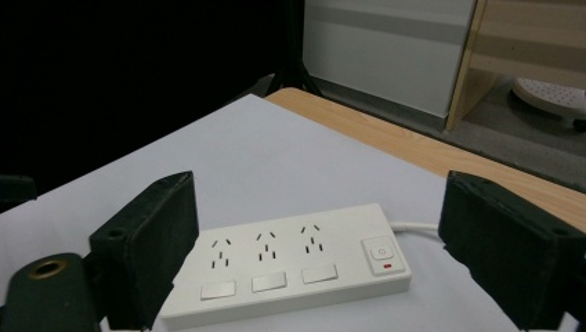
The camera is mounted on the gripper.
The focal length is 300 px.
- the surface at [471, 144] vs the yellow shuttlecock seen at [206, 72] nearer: not in view
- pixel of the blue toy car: not in the image
